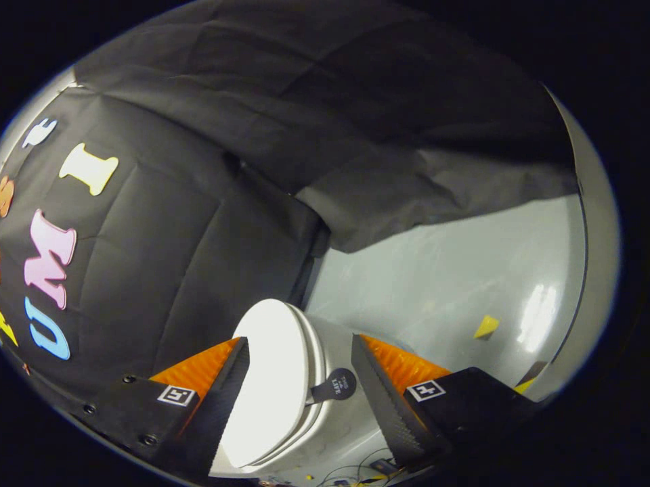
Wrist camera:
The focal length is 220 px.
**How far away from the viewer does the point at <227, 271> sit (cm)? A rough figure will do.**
Roughly 66 cm.

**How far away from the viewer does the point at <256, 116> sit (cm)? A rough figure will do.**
Roughly 55 cm.

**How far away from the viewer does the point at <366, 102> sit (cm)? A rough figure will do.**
Roughly 45 cm.

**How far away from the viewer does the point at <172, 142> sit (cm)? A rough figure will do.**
Roughly 54 cm.

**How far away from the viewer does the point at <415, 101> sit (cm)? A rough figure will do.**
Roughly 40 cm.

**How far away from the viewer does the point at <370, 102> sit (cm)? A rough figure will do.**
Roughly 45 cm.

